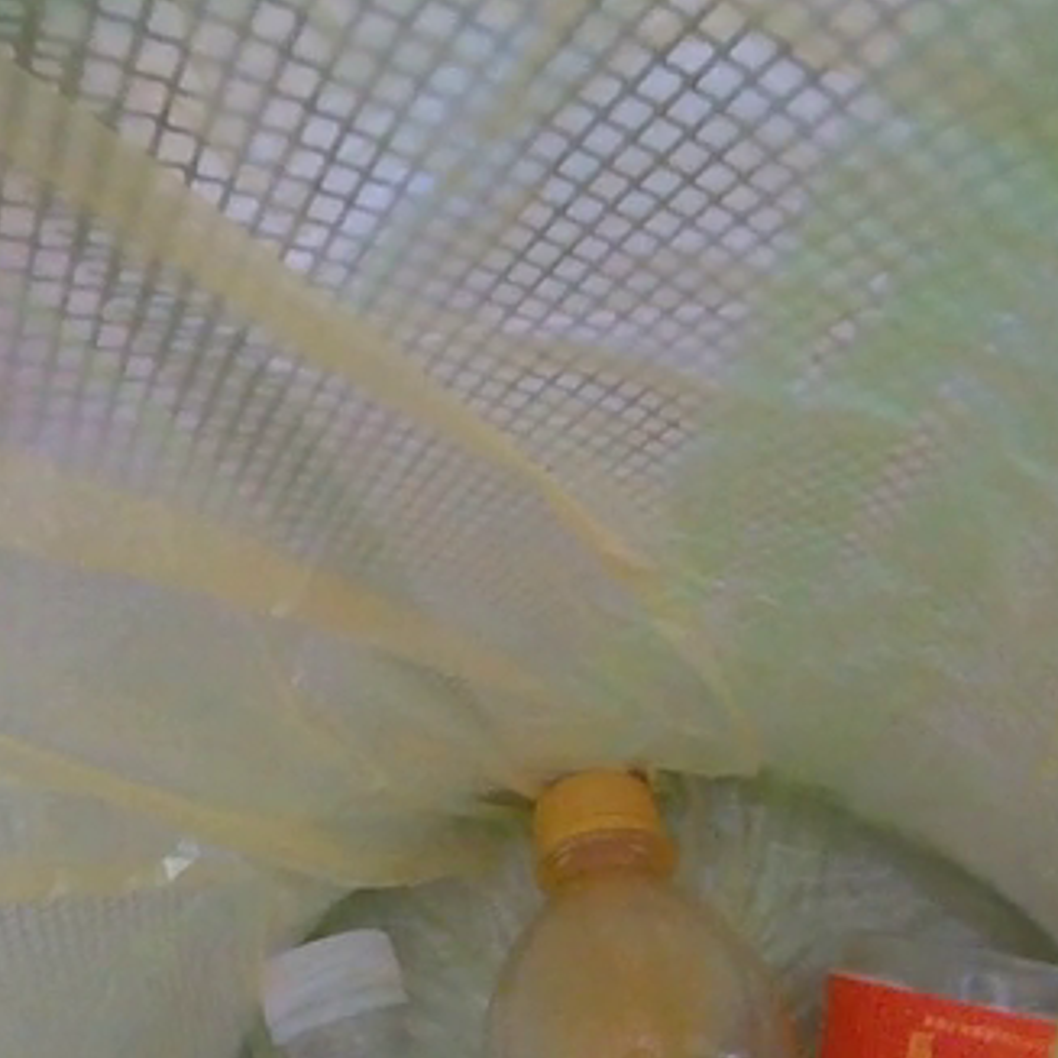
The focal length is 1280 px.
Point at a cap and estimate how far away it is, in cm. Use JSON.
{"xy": [328, 981], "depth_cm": 28.1}
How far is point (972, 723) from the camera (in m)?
0.20
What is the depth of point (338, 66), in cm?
8.8
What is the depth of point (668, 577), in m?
0.17
